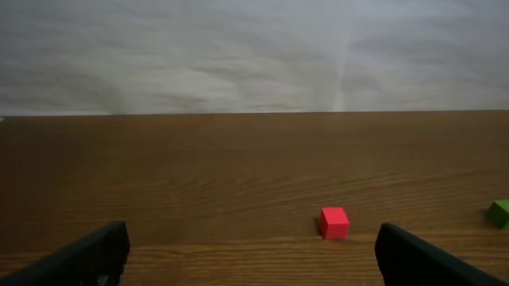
Does dragging the green cube at (495,218) leftward take it away from the middle of the image?
No.
To come at the red cube at (335,223) from its side facing the gripper, should you approach it from its left or right, in the camera's view?
Left.
To slide the red cube at (335,223) toward the green cube at (495,218), which way should I push it, left or right, from the camera's view?
Right.
